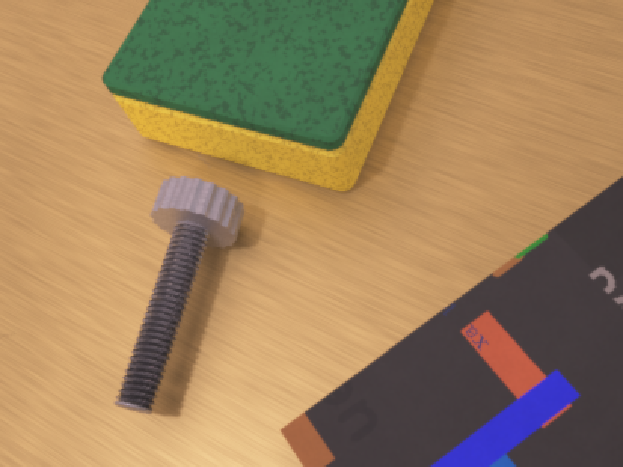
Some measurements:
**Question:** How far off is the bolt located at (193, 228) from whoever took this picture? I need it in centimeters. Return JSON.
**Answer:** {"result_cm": 17.5}

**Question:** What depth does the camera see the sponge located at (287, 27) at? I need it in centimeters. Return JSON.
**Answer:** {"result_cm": 18.3}

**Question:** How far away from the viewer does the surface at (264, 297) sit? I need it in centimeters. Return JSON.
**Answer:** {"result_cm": 17.9}

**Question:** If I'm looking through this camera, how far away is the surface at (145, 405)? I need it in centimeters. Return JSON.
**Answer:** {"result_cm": 15.8}

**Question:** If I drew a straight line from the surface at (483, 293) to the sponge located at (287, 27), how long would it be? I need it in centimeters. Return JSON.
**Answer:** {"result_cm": 9.1}

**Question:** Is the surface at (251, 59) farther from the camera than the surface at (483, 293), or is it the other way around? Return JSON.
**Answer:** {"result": "surface at (251, 59)"}

